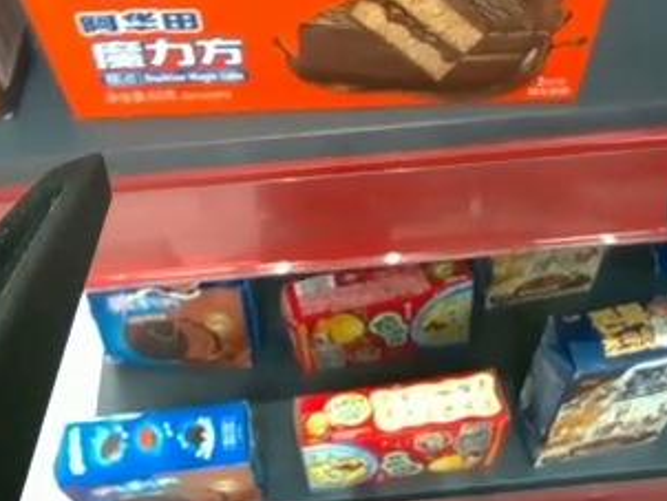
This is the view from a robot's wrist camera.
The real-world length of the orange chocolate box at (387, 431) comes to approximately 0.140 m.
